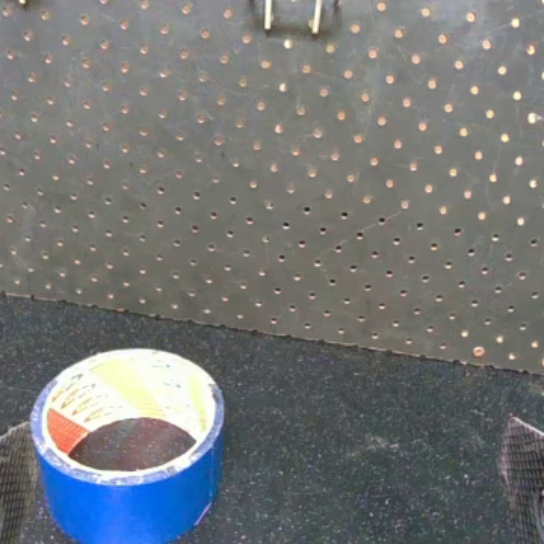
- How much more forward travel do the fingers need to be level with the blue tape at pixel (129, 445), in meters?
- 0.129 m.
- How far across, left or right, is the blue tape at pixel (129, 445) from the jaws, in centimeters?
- Left: 8.3 cm.
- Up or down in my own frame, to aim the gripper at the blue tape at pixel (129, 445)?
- Down.
